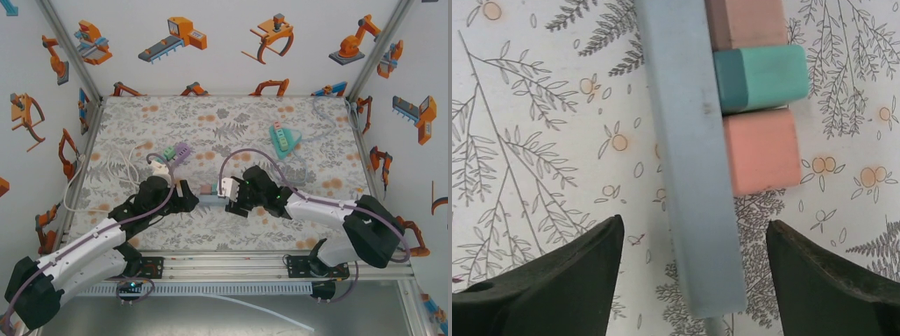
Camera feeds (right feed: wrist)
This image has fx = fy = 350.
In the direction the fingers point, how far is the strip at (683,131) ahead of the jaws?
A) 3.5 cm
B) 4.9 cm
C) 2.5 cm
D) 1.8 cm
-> A)
